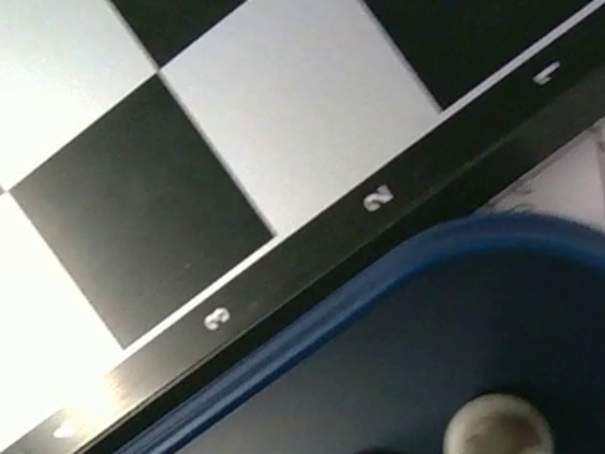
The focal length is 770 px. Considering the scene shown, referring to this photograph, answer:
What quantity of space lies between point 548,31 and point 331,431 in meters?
0.075

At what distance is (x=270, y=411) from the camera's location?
0.136 meters

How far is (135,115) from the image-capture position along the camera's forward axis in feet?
0.424

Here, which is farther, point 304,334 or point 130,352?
point 130,352

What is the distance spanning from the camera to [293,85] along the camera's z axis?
0.401ft

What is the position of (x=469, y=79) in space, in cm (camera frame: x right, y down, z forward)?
(2.5, -2.2, 11.5)

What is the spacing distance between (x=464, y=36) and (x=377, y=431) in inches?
2.63

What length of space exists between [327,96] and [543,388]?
59 millimetres

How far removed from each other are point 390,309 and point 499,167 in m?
0.032

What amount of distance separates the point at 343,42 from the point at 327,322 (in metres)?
0.045

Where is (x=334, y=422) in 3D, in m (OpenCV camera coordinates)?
(0.006, 0.034, 0.134)

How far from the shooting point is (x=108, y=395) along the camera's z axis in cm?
13.1

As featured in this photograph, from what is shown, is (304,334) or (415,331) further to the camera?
(415,331)

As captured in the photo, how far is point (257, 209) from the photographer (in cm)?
12.4

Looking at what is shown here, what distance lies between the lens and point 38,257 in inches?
5.26

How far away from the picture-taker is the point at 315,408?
5.29 inches

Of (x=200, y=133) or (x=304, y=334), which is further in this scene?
(x=200, y=133)

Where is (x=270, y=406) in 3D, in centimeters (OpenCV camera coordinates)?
(-0.5, 3.1, 13.6)

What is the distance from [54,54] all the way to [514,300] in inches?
3.27

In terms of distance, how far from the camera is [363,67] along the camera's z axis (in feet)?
0.391

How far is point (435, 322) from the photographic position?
128 millimetres
